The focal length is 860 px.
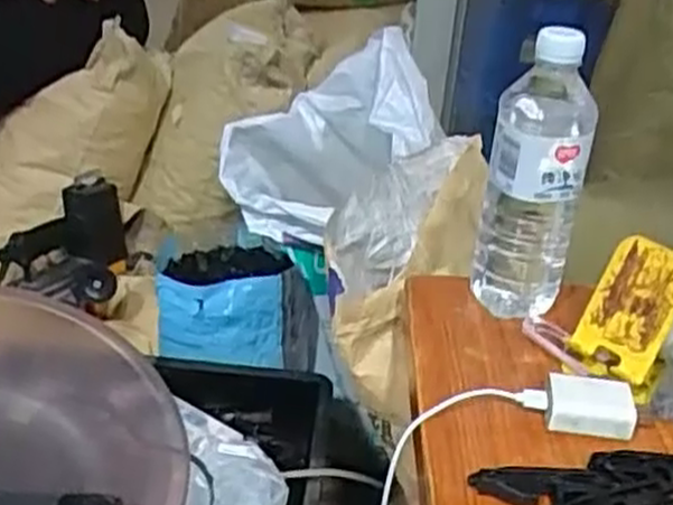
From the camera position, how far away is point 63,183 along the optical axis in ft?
4.532

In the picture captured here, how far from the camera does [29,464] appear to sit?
0.917 metres

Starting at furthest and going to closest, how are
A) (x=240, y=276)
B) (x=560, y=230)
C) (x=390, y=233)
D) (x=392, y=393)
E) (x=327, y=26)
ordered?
(x=327, y=26), (x=240, y=276), (x=390, y=233), (x=392, y=393), (x=560, y=230)

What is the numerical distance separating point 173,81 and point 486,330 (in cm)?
95.5

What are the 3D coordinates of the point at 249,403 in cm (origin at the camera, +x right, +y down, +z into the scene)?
(-10.5, 18.3, 104.5)

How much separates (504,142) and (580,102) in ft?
0.197

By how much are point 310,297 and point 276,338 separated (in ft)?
0.226

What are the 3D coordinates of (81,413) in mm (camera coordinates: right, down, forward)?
(-276, 175, 949)

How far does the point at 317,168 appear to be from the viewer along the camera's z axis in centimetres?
113.6

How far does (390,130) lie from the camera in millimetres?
1063

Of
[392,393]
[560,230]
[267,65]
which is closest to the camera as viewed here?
[560,230]

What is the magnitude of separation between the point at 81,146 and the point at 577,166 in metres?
0.988

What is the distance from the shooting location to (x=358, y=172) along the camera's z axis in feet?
3.640

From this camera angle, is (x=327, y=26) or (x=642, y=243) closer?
(x=642, y=243)

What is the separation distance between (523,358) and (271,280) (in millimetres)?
471

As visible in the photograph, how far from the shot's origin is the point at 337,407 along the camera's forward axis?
1180 mm

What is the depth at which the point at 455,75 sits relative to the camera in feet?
4.275

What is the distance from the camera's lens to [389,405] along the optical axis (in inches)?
29.34

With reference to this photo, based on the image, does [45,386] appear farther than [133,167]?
No

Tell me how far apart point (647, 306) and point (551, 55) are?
0.579ft

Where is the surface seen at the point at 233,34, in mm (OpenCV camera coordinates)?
(-170, -364, 1463)

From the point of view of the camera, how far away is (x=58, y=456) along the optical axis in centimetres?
92.7

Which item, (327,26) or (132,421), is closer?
(132,421)
